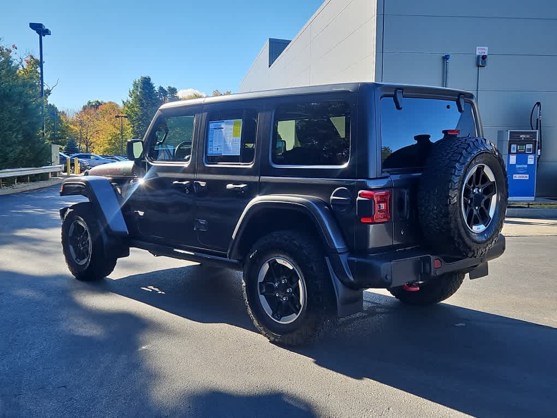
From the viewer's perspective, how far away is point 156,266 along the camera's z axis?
285 inches

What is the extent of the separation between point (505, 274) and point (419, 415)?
14.1 feet

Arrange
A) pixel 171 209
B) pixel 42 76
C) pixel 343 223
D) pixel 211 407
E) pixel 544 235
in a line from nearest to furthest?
pixel 211 407, pixel 343 223, pixel 171 209, pixel 544 235, pixel 42 76

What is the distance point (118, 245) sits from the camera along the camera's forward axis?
235 inches

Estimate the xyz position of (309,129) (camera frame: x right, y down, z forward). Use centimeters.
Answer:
(26, -65, 423)

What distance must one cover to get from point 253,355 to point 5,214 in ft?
35.4

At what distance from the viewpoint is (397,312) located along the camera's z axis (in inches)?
205

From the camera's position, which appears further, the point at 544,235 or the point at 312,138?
the point at 544,235

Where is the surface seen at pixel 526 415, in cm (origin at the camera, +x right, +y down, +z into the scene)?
(149, 124, 310)

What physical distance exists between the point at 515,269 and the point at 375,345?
3741mm

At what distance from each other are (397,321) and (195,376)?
2.15m

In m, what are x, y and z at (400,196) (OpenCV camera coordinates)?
(0.92, -0.09, 3.92)

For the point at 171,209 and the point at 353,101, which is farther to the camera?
the point at 171,209

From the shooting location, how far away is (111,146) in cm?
7162

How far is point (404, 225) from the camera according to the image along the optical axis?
157 inches

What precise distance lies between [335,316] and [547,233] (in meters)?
8.08

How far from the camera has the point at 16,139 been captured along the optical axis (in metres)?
21.1

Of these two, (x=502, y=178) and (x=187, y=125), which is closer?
(x=502, y=178)

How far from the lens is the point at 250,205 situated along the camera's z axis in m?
4.34

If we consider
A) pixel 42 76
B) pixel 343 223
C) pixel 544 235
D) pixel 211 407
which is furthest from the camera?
pixel 42 76

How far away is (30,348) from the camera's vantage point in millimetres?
4129

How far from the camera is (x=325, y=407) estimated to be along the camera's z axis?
320 cm

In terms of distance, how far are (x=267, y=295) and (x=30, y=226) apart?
820 centimetres
